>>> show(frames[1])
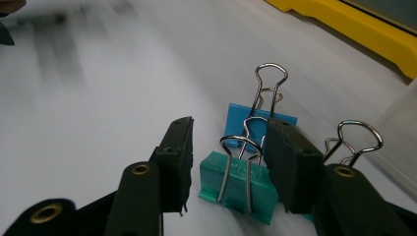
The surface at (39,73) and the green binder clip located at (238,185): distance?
0.230m

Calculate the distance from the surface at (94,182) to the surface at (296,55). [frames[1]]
0.181m

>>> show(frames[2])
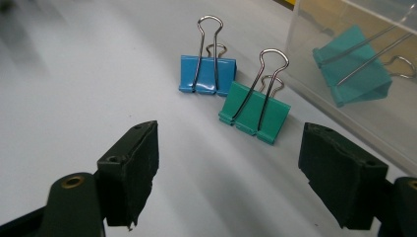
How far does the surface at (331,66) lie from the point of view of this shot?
0.129m

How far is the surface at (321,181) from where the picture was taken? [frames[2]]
0.079m

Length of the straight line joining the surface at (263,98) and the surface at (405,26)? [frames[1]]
0.102m

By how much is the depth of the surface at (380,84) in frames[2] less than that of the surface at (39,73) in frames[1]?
0.108m

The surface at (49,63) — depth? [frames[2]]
0.205m

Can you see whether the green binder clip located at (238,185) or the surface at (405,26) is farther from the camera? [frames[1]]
the surface at (405,26)

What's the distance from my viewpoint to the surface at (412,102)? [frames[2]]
0.146m

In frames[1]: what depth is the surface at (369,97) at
0.146m

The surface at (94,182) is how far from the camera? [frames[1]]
0.144m

